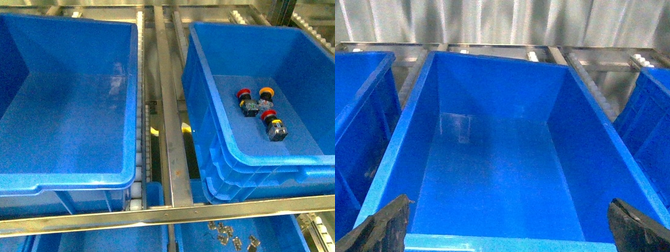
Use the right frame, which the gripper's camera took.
Is moving up or moving down in the wrist cam view what aims the gripper at the empty single-rimmed bin near (495, 250)? Answer in a sentence.

As shown by the wrist cam, the gripper reaches the empty single-rimmed bin near (495, 250) in aim by moving down.

What forward advance puts the fingertips level with the empty single-rimmed bin near (495, 250)? Answer in a sentence.

For the fingertips to be even with the empty single-rimmed bin near (495, 250), the arm must advance 2.6 in.

